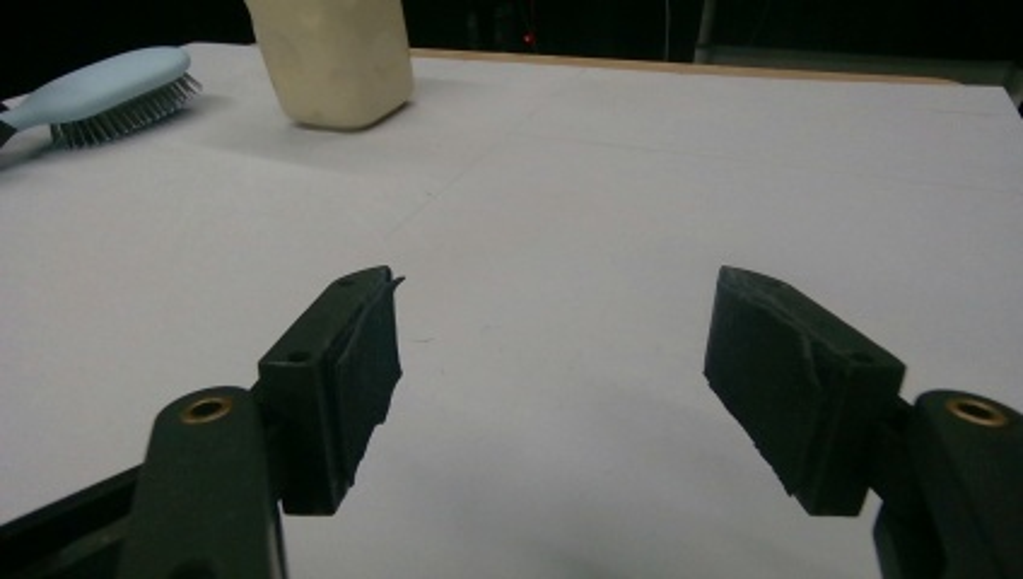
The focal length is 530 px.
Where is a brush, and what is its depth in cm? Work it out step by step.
Position in the image: (107, 100)
Edges: (82, 67), (108, 138)
Span in pixels = √((108 − 82)² + (138 − 67)²) = 76 px
True span ≈ 5.5 cm
Depth = focal length × true span ÷ span in pixels = 530 × 5.5 ÷ 76 = 38.4 cm
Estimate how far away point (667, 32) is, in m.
1.455
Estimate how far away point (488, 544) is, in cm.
13.4
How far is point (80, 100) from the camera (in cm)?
36.7
